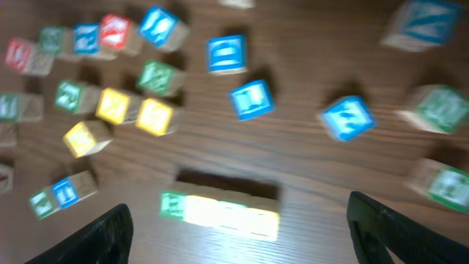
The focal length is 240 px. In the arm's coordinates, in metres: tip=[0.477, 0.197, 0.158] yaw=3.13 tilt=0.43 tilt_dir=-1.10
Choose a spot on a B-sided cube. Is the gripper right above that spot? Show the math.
B-sided cube: at (163, 29)
Spot straight below the gripper: (264, 155)
Error right in the picture ≈ -0.095 m
Error up in the picture ≈ 0.126 m
Picture right, in the arm's axes = (cos(yaw), sin(yaw)) = (cos(3.13), sin(3.13)) = (-1.000, 0.012)
Picture up, in the arm's axes = (-sin(yaw), cos(yaw)) = (-0.012, -1.000)
Move = error right × picture right + error up × picture up = -0.095 × (-1.000, 0.012) + 0.126 × (-0.012, -1.000) = (0.093, -0.127) m
Target = tip + move = (0.477, 0.197) + (0.093, -0.127) = (0.570, 0.070) m
Distance to move = √(0.093² + (-0.127)²) = 0.157 m
Lined up (within 0.02 m)? 0.157 ≥ 0.02, so no
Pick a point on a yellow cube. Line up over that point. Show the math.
Yellow cube: at (201, 205)
Spot straight below the gripper: (264, 155)
Error right in the picture ≈ -0.060 m
Error up in the picture ≈ -0.049 m
Picture right, in the arm's axes = (cos(yaw), sin(yaw)) = (cos(3.13), sin(3.13)) = (-1.000, 0.012)
Picture up, in the arm's axes = (-sin(yaw), cos(yaw)) = (-0.012, -1.000)
Move = error right × picture right + error up × picture up = -0.060 × (-1.000, 0.012) + (-0.049) × (-0.012, -1.000) = (0.061, 0.048) m
Target = tip + move = (0.477, 0.197) + (0.061, 0.048) = (0.538, 0.245) m
Distance to move = √(0.061² + 0.048²) = 0.078 m
Lined up to begin with (within 0.02 m)? 0.078 ≥ 0.02, so no
